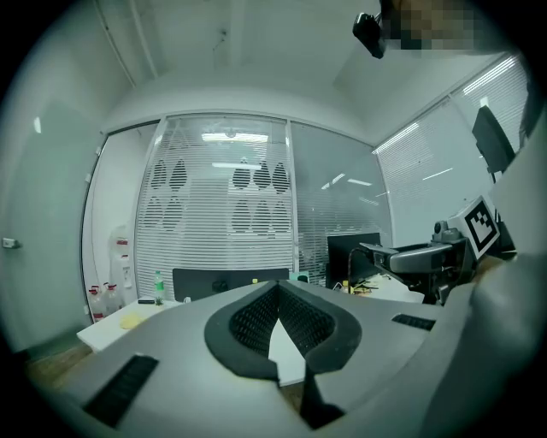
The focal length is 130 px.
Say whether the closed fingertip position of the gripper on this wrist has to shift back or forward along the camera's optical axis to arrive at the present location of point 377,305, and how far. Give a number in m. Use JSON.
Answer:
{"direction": "back", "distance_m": 0.062}

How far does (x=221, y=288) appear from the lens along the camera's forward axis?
0.65 meters

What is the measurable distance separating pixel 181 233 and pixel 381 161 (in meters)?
2.26

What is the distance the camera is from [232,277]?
75.9cm

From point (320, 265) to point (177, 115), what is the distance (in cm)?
187.8

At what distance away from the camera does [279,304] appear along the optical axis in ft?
0.31

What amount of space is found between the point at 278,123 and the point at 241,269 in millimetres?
1326

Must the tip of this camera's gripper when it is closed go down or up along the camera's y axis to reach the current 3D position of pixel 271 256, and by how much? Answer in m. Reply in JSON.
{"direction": "down", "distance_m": 0.215}

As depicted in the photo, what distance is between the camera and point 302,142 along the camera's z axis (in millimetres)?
1096

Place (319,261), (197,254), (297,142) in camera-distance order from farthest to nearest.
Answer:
(297,142) → (319,261) → (197,254)

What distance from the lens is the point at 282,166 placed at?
103.5 cm

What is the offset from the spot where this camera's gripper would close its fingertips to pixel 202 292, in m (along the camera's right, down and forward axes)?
(-0.468, 0.426, 0.592)

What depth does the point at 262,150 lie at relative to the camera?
1017 millimetres

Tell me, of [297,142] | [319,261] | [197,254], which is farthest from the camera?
[297,142]

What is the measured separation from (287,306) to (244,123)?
134.7 cm

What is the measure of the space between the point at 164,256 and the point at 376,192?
208.5 centimetres

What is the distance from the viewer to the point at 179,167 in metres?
0.85

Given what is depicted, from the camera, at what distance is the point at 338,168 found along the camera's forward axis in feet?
3.75

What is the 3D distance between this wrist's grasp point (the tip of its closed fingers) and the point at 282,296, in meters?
0.02

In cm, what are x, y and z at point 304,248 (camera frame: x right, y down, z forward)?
(23.2, 22.8, 95.7)

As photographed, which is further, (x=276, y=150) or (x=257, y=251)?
(x=276, y=150)

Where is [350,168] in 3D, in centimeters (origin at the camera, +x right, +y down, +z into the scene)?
(79.9, -53.1, 118.2)

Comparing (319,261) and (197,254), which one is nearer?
(197,254)

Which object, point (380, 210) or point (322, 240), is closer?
point (322, 240)

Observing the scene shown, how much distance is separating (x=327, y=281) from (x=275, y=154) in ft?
3.66

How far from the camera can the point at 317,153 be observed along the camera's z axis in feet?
3.65

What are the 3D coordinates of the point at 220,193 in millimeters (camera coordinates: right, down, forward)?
(-400, -185, 901)
